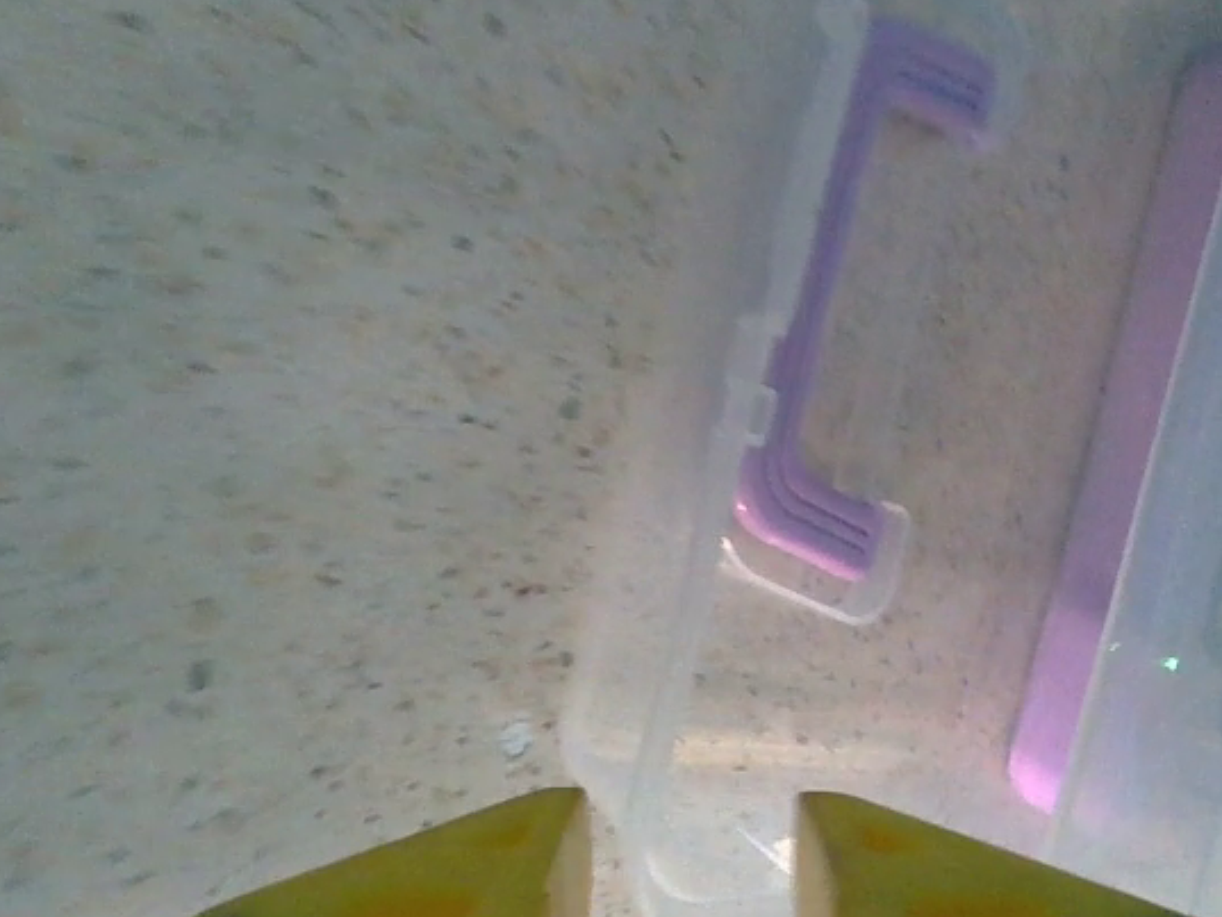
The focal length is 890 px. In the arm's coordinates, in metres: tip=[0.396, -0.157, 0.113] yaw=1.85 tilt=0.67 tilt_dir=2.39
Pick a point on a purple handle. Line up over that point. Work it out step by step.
Purple handle: at (918, 76)
Going straight down, the gripper lands at: (414, 627)
Offset right in the image ≈ 0.126 m
Offset up in the image ≈ 0.122 m
Image right, in the arm's axes = (cos(yaw), sin(yaw)) = (cos(1.85), sin(1.85)) = (-0.276, 0.961)
Image up, in the arm's axes = (-sin(yaw), cos(yaw)) = (-0.961, -0.276)
Move = offset right * image right + offset up * image up = 0.126 * (-0.276, 0.961) + 0.122 * (-0.961, -0.276) = (-0.152, 0.087) m
Target = tip + move = (0.396, -0.157) + (-0.152, 0.087) = (0.244, -0.070) m
Distance to move = sqrt((-0.152)^2 + 0.087^2) = 0.175 m
Lined up before moving (within 0.02 m)? 0.175 >= 0.02, so no
